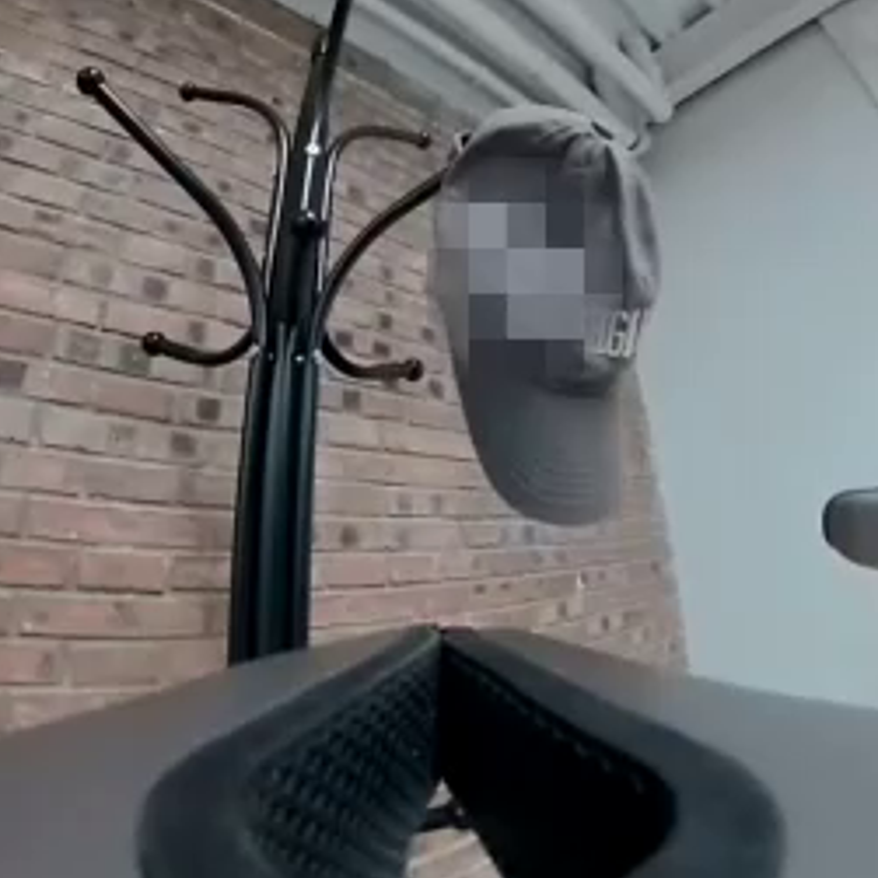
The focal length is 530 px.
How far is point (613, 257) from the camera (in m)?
0.27
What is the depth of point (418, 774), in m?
0.09
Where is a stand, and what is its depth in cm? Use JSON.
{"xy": [285, 407], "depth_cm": 35.8}
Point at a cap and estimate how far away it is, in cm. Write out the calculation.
Position in the image: (547, 351)
Opposite edges: (442, 318), (645, 318)
Apparent span = 645 - 442 = 203 px
Actual span ≈ 11.2 cm
Distance from the camera = focal length * actual span / apparent span = 530 * 11.2 / 203 = 29.2 cm
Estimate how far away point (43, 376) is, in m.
0.59
